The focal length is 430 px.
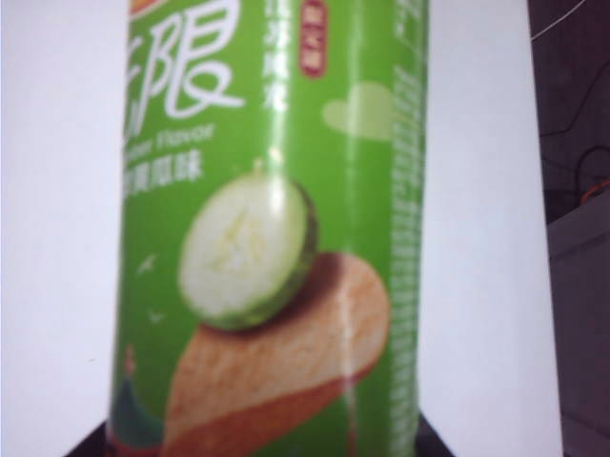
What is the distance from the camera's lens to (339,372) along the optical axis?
67mm

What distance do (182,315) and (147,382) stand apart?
12 mm

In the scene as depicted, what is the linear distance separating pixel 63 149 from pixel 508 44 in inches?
13.03

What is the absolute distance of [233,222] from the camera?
6.7 cm

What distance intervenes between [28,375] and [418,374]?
24.2cm

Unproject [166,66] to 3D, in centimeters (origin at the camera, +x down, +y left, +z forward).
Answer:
(-2.6, 2.4, 7.0)

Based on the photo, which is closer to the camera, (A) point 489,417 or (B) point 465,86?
(A) point 489,417

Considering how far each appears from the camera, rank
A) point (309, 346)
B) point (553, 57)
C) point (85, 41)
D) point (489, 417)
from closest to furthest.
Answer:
1. point (309, 346)
2. point (489, 417)
3. point (85, 41)
4. point (553, 57)

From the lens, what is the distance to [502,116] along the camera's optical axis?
1.030 feet

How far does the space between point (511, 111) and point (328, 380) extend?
30.6cm

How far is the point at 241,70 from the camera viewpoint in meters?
0.07

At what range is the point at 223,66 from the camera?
0.223ft

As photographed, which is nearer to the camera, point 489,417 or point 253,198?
point 253,198

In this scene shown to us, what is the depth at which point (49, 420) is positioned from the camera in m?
0.26

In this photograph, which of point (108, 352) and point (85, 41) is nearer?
point (108, 352)

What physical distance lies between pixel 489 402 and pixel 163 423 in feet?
0.84

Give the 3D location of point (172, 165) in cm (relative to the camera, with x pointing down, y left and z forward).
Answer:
(-1.0, 2.2, 6.9)

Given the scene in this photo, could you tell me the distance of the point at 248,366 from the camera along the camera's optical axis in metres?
0.07

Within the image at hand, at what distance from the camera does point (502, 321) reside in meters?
0.28

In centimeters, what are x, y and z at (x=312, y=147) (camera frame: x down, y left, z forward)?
(-1.3, 0.0, 6.9)

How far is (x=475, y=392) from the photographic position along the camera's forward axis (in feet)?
0.89

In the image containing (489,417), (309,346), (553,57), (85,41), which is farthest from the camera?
(553,57)

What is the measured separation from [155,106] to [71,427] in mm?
265
